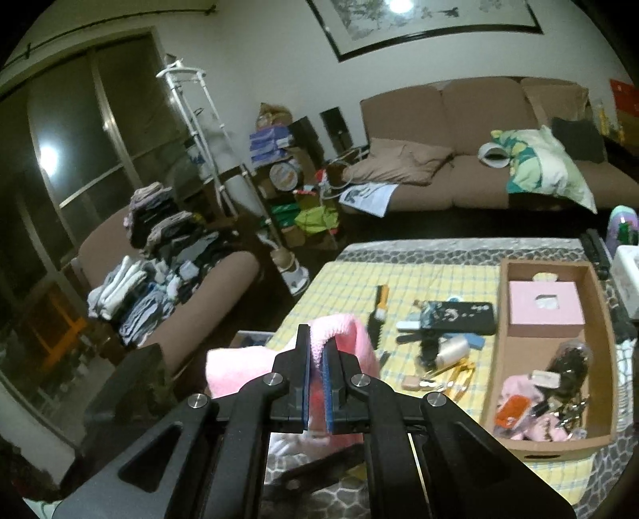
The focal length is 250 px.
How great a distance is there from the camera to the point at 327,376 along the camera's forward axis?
0.274 feet

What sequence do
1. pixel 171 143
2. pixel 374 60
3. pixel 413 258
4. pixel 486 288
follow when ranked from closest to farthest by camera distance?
pixel 486 288, pixel 413 258, pixel 374 60, pixel 171 143

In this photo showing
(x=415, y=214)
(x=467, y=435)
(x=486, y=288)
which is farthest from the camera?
(x=415, y=214)

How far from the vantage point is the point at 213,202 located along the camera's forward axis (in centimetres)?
125.6

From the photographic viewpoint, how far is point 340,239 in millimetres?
1581

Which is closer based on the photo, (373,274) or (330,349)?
(330,349)

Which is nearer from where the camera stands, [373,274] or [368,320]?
[368,320]

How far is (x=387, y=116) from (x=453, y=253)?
1.282 metres

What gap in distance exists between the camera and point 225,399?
70 mm

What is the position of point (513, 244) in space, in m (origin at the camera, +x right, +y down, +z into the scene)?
(0.560, -0.059, 0.519)

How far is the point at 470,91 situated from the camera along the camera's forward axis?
1015mm

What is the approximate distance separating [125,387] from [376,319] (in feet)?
1.625

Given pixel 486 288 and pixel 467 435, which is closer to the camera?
pixel 467 435

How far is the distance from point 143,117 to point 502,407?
2.242 metres

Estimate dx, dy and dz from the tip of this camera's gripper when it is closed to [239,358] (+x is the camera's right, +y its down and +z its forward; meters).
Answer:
(-0.045, 0.020, 0.007)

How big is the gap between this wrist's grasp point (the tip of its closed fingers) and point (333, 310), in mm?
496

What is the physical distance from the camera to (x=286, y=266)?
1.434 metres

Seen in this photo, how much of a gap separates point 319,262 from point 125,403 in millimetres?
1543

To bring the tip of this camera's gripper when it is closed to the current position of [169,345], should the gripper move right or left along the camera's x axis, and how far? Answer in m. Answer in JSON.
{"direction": "left", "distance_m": 0.540}

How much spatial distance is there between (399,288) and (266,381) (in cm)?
55.8

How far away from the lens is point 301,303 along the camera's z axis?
27.23 inches

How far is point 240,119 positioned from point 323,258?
1.405 metres

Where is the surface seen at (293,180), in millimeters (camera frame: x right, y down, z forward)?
(-147, -631, 1756)

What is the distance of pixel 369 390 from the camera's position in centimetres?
7.2

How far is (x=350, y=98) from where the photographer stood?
5.087 feet

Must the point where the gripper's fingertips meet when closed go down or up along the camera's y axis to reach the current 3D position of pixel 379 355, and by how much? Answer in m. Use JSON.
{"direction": "down", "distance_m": 0.143}

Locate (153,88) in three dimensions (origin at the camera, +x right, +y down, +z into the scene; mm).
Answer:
(-1250, -1378, 1240)
